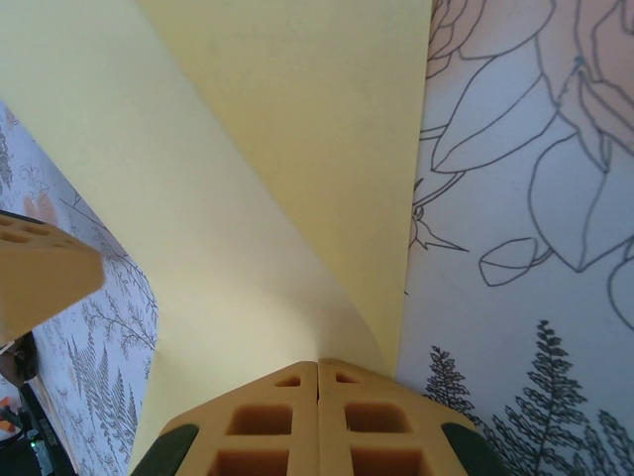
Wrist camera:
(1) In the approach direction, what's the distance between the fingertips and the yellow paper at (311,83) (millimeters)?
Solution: 12 millimeters.
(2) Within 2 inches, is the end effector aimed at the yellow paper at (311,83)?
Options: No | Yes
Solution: No
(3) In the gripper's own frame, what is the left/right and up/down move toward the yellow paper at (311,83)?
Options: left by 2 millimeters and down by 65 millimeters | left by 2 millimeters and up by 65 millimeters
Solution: left by 2 millimeters and up by 65 millimeters
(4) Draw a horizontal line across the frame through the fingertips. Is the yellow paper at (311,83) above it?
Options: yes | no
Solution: yes
